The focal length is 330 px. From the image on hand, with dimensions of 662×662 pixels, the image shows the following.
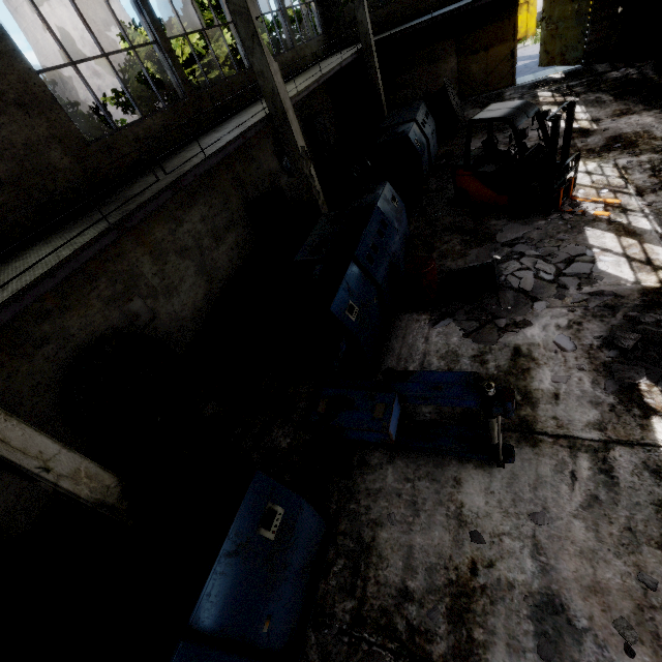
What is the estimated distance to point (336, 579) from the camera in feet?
14.3

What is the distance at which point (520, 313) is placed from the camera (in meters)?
6.50

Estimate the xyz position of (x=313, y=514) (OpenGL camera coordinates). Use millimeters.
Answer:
(-230, -2470, -4453)

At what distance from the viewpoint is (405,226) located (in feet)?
30.7

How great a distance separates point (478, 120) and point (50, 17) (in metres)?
105

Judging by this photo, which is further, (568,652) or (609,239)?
(609,239)

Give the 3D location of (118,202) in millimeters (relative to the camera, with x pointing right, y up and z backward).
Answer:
(-4059, 2459, -6320)

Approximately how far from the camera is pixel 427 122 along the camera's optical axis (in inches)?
508

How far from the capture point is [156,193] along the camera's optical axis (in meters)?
5.80

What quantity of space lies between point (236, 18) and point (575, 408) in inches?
408

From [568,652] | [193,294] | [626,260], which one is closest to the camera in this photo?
[568,652]

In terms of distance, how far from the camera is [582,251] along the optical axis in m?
7.16

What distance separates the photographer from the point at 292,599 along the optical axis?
3963 millimetres

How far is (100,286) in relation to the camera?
24.0 ft

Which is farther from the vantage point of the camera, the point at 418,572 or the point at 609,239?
the point at 609,239

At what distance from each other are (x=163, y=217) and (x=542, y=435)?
31.5ft

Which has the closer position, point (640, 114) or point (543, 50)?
point (640, 114)

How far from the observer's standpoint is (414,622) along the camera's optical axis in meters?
3.83

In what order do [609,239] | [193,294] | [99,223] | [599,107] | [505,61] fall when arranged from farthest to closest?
1. [505,61]
2. [599,107]
3. [193,294]
4. [609,239]
5. [99,223]

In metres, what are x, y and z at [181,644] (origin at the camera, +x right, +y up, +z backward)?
(-1.29, -2.70, -2.85)

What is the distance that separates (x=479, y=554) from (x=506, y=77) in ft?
71.3

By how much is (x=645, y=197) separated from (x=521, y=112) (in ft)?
11.5

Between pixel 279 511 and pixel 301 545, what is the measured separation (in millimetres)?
650
